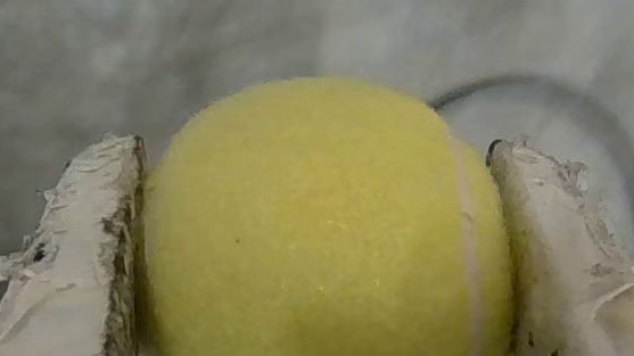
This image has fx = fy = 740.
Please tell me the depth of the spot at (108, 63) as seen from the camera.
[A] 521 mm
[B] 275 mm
A
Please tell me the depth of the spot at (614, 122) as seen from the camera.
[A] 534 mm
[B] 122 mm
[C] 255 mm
A
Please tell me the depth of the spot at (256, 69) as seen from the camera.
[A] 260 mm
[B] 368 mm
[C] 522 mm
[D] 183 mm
C
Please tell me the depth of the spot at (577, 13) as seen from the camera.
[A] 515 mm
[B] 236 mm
A
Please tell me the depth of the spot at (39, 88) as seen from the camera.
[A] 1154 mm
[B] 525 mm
B
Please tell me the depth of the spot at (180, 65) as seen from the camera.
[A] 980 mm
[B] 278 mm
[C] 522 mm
C
